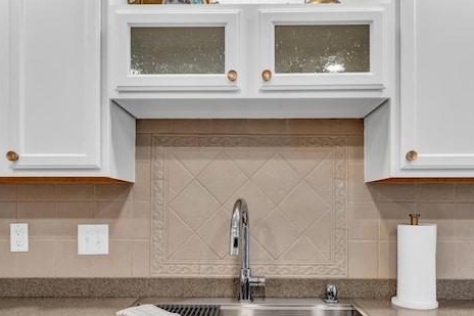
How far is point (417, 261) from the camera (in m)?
1.41
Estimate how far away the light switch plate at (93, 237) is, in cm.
161.2
